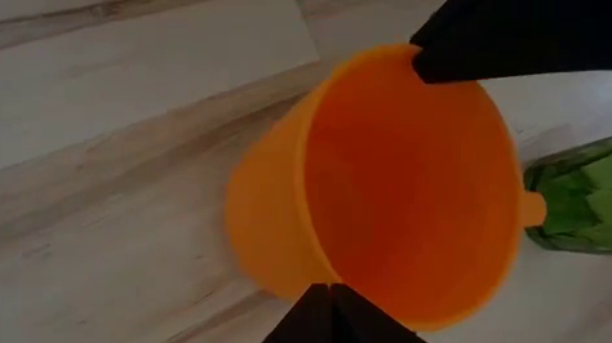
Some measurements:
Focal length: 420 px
how far to the small orange mug from the fingertips Answer: 9.0 cm.
